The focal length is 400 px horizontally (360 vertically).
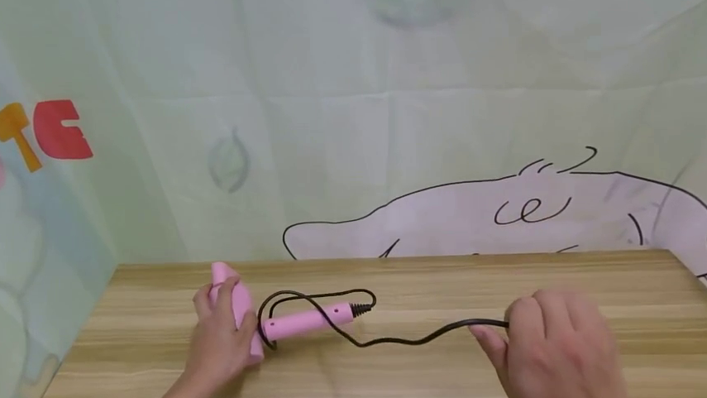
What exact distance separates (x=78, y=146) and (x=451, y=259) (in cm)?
63.7

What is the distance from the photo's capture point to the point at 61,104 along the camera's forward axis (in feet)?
1.694

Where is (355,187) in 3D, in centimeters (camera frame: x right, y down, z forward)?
(0.2, -1.9, 64.9)

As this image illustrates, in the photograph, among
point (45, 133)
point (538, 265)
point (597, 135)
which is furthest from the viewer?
point (538, 265)

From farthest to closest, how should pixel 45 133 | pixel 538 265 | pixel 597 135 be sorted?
pixel 538 265, pixel 597 135, pixel 45 133

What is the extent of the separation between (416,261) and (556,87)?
13.90 inches

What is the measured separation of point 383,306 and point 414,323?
0.055m

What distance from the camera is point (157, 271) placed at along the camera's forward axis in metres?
0.697

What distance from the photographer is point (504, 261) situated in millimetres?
729

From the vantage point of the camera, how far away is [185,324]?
60.9cm

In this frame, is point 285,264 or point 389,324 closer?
point 389,324

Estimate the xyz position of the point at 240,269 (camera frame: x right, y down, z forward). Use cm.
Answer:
(-20.9, 14.4, 71.7)

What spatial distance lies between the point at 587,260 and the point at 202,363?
65.1cm

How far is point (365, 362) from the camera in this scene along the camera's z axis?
1.815 ft

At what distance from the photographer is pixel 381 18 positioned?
0.508 meters

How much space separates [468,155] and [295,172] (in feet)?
0.843

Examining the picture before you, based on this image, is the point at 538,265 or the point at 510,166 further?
the point at 538,265

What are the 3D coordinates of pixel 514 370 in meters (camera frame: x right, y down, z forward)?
(0.126, 0.150, 0.325)

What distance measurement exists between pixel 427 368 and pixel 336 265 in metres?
0.251

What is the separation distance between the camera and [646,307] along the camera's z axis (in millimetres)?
656

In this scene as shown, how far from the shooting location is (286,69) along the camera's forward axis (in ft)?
1.710

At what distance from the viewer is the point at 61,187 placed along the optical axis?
54.7 centimetres
